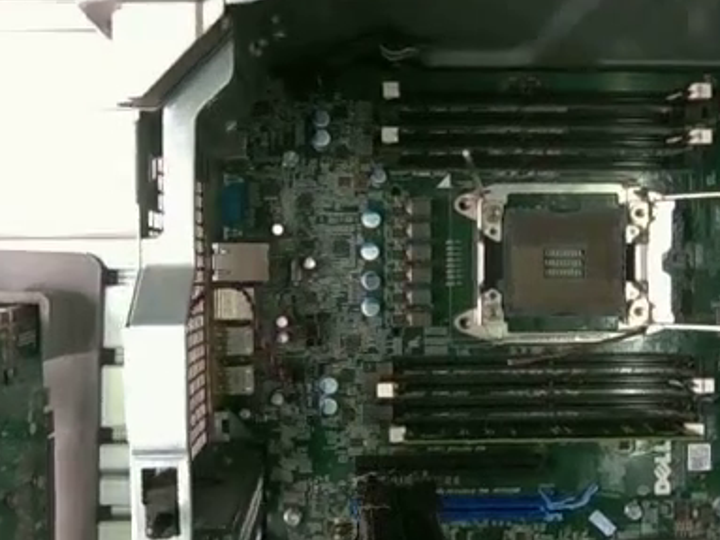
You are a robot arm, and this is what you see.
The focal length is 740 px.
farther from camera (point (170, 121) vs point (638, 537)) = Point (638, 537)
sensor-to-gpu near (10, 469) distance = 30.6 centimeters
direct distance the gpu near (10, 469)–the motherboard near (322, 260) = 16.3 centimeters
the motherboard near (322, 260) distance from viewpoint = 35.0 centimeters
lens-to-point (15, 335) distance = 30.9 centimeters
distance point (579, 298) to point (15, 335) = 25.4 centimeters
distance point (641, 4) to point (638, 537) = 24.3 centimeters
depth to point (134, 490) = 20.2 centimeters
